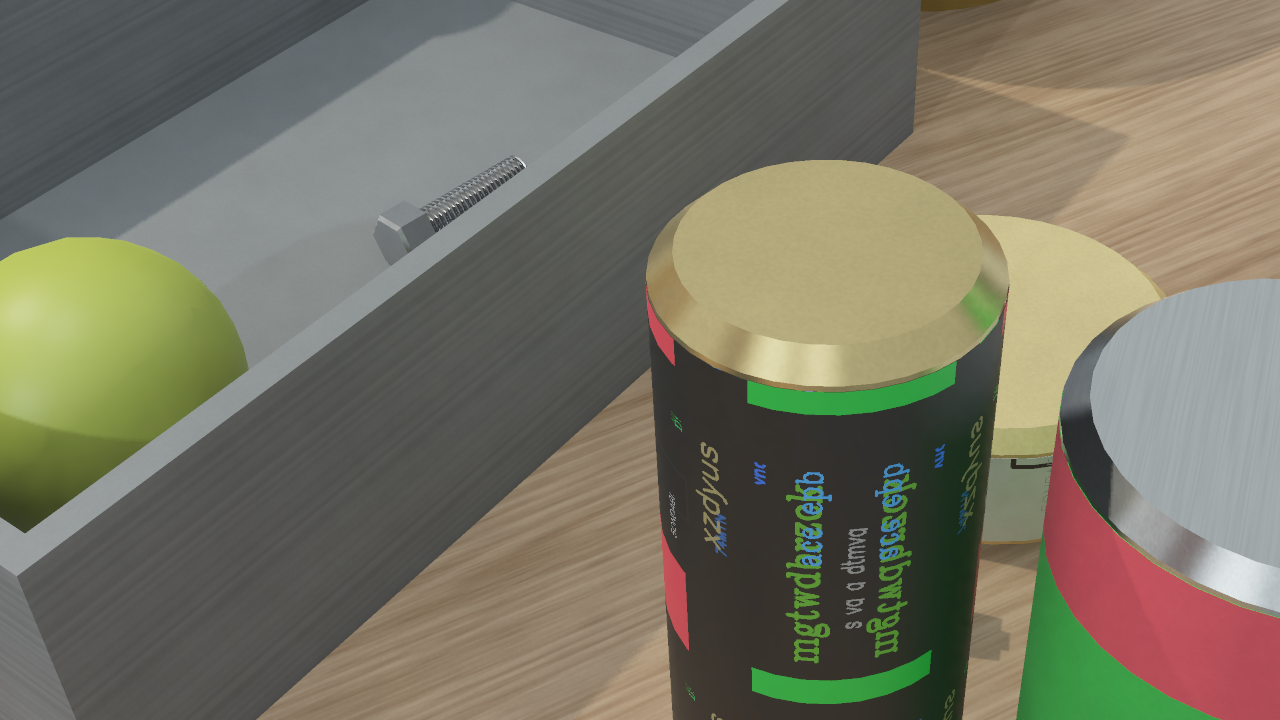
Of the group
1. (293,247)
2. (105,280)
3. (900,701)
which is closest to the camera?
(900,701)

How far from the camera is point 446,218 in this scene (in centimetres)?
47.3

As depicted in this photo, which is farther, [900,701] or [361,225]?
[361,225]

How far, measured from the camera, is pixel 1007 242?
16.35 inches

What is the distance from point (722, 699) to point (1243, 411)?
9.5 centimetres

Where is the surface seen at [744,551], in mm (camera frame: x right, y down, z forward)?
(16, 29, 262)

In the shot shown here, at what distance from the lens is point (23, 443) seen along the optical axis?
1.158 feet

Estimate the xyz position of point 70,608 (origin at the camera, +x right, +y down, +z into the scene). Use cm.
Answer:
(-10.0, 4.4, 30.6)

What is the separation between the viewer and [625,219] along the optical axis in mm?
406

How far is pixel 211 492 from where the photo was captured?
12.77 inches

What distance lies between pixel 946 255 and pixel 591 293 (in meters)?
0.165

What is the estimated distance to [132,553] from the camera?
0.313 m

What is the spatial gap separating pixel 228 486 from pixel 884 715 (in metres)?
0.130

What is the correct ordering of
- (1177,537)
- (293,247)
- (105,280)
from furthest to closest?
(293,247)
(105,280)
(1177,537)

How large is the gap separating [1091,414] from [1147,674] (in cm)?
3.9

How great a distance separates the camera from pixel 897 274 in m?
0.247

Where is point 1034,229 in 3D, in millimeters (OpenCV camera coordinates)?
(95, -31, 419)

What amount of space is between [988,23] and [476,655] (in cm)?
29.7

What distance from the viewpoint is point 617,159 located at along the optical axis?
0.394m

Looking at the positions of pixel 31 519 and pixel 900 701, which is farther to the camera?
pixel 31 519

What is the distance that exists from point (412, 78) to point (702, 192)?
0.510 feet

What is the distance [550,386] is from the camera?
1.333ft
